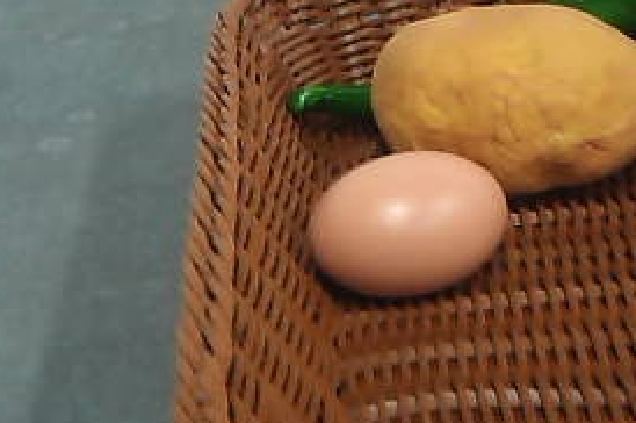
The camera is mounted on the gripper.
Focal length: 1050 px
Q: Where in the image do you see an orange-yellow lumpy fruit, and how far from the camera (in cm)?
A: column 523, row 98, 32.3 centimeters
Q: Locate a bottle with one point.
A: I can't spot any bottle.
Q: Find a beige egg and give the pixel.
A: column 407, row 221
